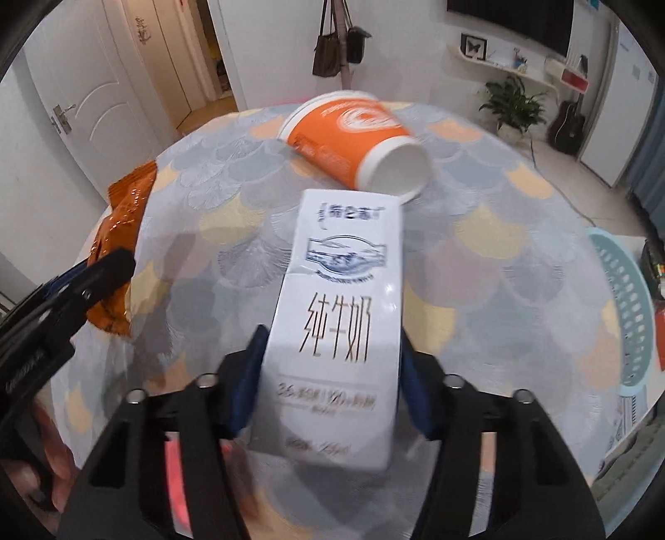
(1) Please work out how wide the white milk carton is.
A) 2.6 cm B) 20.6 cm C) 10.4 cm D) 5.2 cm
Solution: D
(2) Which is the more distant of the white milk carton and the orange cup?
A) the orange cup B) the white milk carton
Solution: A
